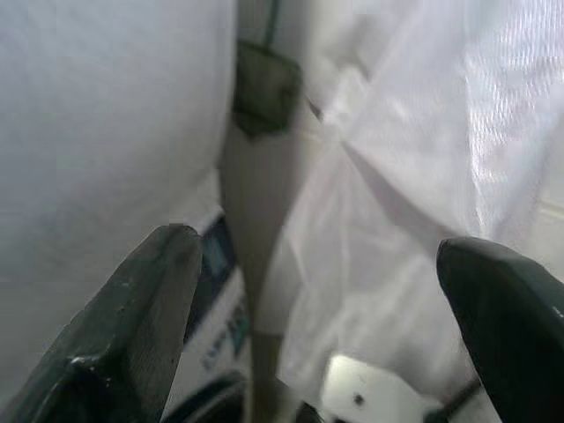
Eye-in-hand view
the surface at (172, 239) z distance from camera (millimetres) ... 84
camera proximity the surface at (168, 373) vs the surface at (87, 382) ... surface at (87, 382)
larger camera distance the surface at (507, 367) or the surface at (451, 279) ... surface at (451, 279)
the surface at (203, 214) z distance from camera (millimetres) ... 346
